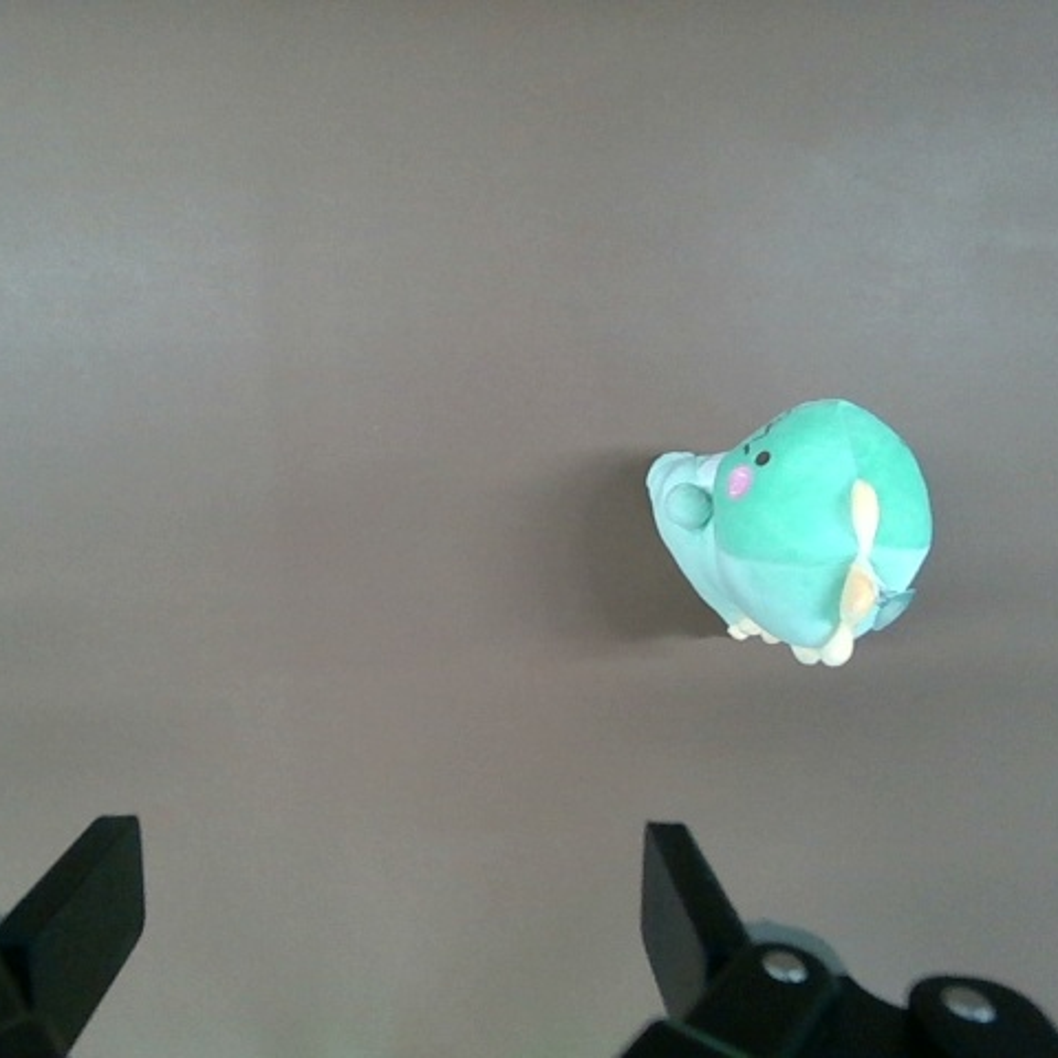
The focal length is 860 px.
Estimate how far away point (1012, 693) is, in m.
0.598
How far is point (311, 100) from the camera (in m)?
0.540
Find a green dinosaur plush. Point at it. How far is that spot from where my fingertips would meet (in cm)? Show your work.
Where the fingertips would meet: at (401, 843), depth ≈ 16.4 cm
Green dinosaur plush: at (796, 530), depth ≈ 40.5 cm
Forward = object depth − fingertip depth = 40.5 − 16.4 = 24.1 cm
Right of the fingertips ≈ 17.2 cm
Down from the fingertips ≈ -6.1 cm
Distance = √(forward² + right² + down²) = √(24.1² + 17.2² + (-6.1)²) = 30.2 cm
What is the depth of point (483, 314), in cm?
56.0
